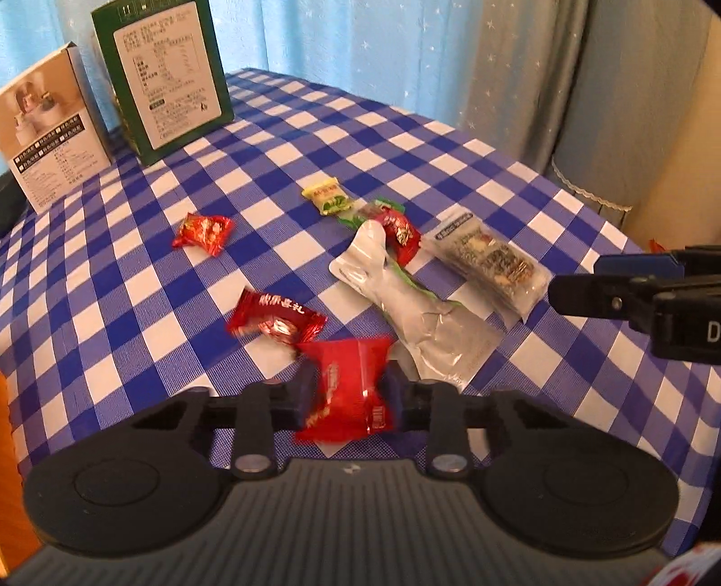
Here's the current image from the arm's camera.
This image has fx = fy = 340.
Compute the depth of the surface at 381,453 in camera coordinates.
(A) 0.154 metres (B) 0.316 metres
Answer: (A) 0.154 metres
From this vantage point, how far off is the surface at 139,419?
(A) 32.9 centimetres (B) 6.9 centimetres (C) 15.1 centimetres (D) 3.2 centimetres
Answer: (B) 6.9 centimetres
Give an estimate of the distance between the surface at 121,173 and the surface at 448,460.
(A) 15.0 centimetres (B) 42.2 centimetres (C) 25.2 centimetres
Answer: (B) 42.2 centimetres
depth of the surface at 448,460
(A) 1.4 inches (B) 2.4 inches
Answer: (B) 2.4 inches
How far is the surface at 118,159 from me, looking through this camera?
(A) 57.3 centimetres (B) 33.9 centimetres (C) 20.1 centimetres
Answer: (B) 33.9 centimetres
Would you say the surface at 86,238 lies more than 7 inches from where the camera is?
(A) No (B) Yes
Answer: (B) Yes
